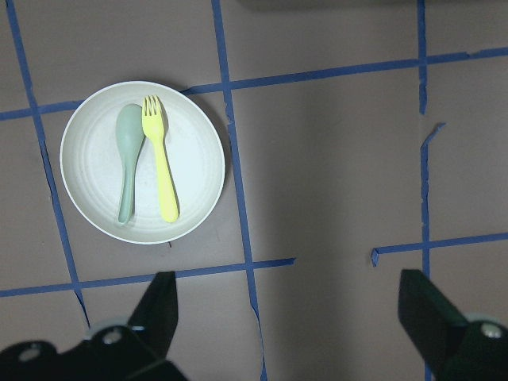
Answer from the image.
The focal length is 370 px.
If one sentence says the grey-green spoon at pixel x=129, y=134 is not left of centre and another says the grey-green spoon at pixel x=129, y=134 is not right of centre, which sentence is wrong, the second or the first?
Answer:
the first
Would the horizontal pixel coordinate of the centre be larger than that of the fork at pixel x=152, y=122?
Answer:
yes
